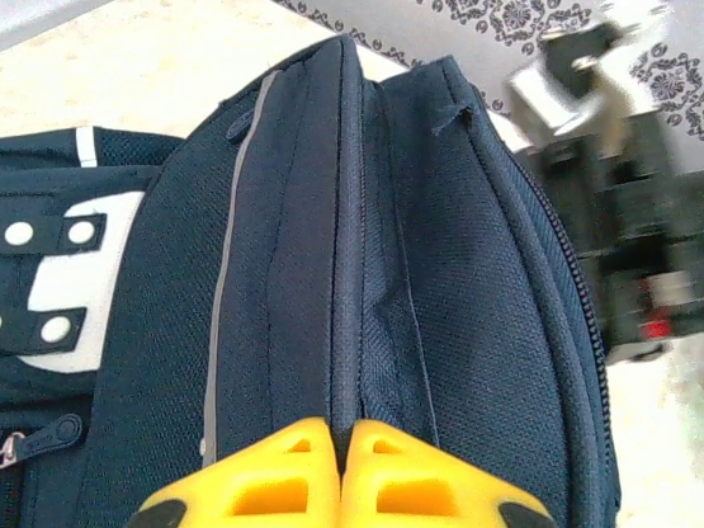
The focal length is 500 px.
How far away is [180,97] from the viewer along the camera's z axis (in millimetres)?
475

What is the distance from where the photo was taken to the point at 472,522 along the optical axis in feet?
0.198

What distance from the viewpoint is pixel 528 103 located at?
209 millimetres

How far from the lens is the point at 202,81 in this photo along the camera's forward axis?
0.495m

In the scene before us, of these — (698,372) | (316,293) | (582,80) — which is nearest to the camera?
(316,293)

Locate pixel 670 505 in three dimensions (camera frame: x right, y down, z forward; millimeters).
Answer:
(217, 165, 343)

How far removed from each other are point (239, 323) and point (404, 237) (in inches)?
2.02

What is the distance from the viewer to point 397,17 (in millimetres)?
633

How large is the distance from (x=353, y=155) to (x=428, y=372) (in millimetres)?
57

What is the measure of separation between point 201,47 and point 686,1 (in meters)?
0.487

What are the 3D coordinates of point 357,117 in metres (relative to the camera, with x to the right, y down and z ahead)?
(0.001, -0.040, 0.137)

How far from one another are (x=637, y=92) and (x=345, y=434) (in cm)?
17.1

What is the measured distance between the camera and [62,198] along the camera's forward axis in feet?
0.941

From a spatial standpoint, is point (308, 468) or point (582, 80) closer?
point (308, 468)

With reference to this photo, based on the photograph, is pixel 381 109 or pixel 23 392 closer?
pixel 381 109

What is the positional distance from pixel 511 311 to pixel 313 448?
5.7 cm

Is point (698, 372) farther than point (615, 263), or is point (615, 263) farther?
point (698, 372)

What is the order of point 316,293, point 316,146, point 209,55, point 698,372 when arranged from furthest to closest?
point 209,55
point 698,372
point 316,146
point 316,293

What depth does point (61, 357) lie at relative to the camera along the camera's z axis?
0.804 feet

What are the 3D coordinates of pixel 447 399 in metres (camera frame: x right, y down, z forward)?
(0.021, 0.030, 0.113)

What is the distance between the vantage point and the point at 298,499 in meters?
0.072

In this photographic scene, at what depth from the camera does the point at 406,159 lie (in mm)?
153
